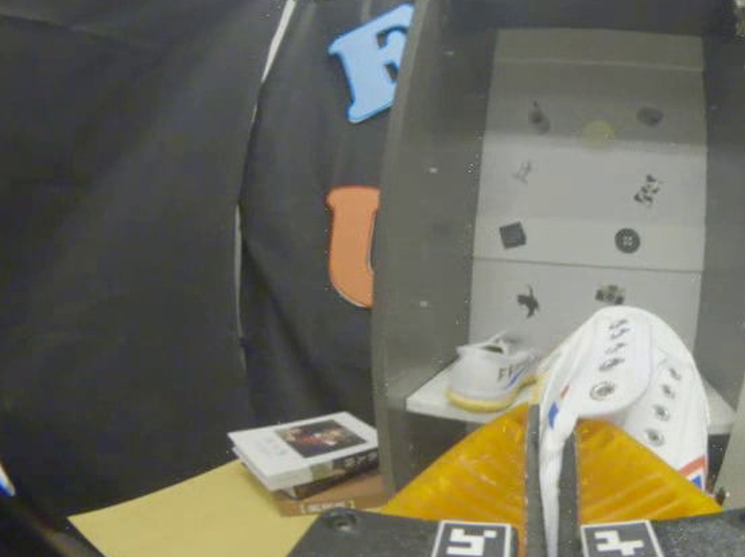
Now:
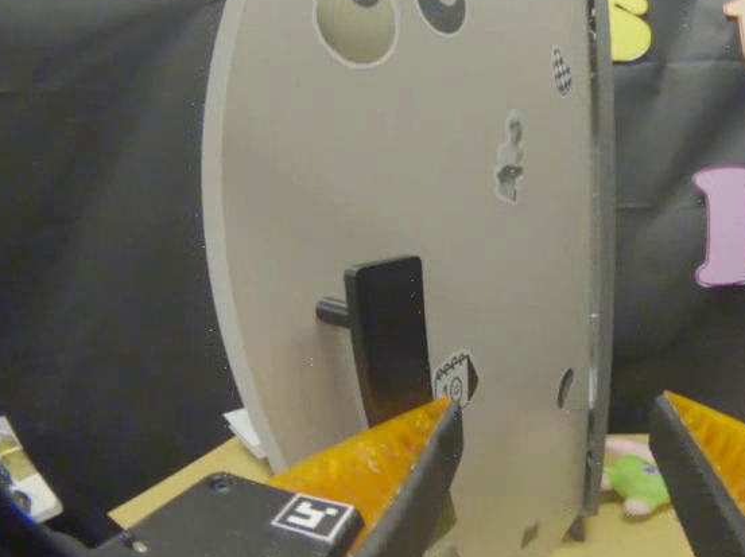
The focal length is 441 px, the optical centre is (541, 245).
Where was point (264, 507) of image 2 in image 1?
on the gripper
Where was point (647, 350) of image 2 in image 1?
hidden
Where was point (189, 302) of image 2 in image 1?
[196, 302]
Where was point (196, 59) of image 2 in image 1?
[249, 39]
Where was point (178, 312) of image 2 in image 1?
[182, 312]
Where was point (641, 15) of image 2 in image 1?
hidden
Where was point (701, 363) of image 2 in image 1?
out of view
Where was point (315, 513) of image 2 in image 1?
on the gripper
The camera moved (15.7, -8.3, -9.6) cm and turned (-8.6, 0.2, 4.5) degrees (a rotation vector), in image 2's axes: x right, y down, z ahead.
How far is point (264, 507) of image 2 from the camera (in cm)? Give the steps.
In image 1: it moves with the camera, so can't triangulate
Depth by eye ≈ 6.7 cm
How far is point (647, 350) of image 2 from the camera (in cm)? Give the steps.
In image 1: hidden, so can't triangulate
Depth by eye ≈ 103.0 cm
